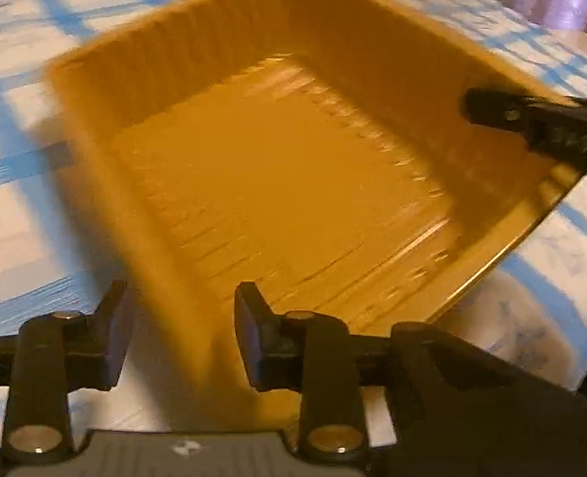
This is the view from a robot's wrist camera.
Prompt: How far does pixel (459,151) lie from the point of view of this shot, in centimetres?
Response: Roughly 28.5 centimetres.

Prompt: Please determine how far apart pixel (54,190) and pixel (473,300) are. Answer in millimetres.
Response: Somewhere around 261 millimetres.

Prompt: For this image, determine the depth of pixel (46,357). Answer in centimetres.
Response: 7.9 centimetres or so.

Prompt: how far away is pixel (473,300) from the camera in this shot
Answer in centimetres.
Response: Somewhere near 29.7 centimetres.

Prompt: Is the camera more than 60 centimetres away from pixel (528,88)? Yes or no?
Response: No

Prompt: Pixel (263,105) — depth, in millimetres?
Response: About 339 millimetres from the camera.

